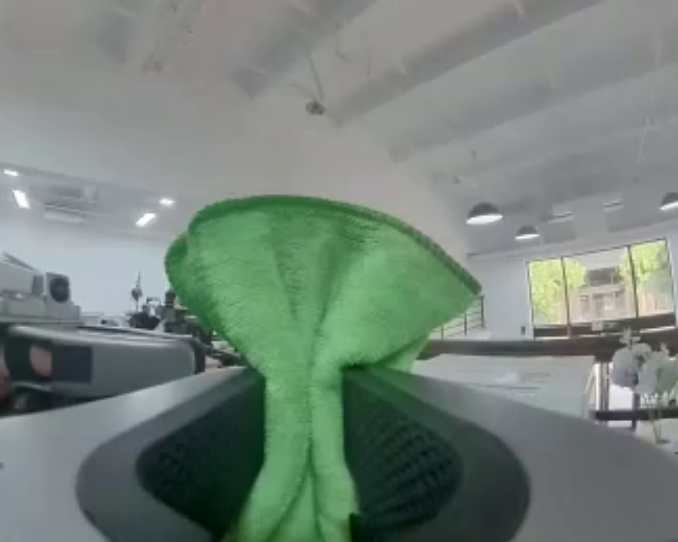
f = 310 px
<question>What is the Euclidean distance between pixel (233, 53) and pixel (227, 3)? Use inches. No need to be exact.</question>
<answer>approximately 23 inches</answer>
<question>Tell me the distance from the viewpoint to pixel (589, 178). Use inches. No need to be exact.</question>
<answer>approximately 197 inches</answer>
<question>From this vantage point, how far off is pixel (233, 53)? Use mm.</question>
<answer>approximately 2510 millimetres</answer>
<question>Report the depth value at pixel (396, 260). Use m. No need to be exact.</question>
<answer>approximately 0.11 metres</answer>
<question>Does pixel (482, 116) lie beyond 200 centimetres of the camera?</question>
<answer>yes</answer>
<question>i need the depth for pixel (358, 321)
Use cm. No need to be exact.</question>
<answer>approximately 11 centimetres</answer>
